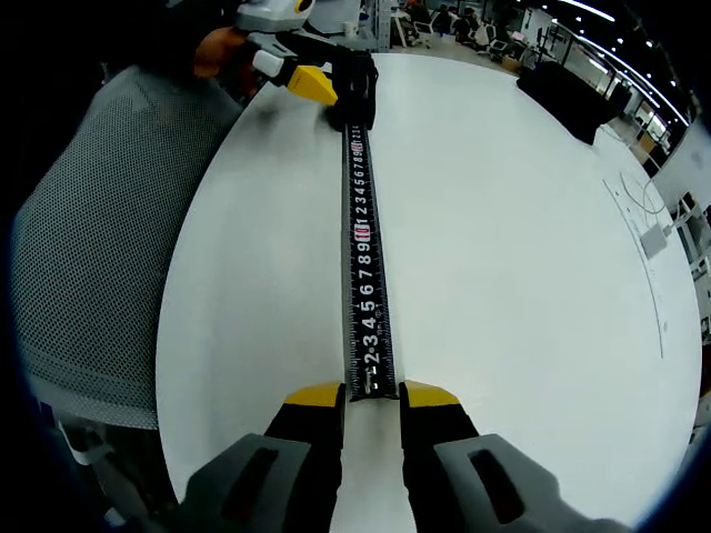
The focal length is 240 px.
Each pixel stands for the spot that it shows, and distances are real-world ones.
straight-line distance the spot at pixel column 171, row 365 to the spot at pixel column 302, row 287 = 13 cm
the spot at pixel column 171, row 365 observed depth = 13 cm
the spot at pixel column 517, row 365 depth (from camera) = 12 cm
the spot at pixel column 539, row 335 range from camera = 13 cm
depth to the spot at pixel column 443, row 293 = 15 cm
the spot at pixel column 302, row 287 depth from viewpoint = 15 cm
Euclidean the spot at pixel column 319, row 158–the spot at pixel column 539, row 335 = 24 cm
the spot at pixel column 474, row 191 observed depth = 18 cm
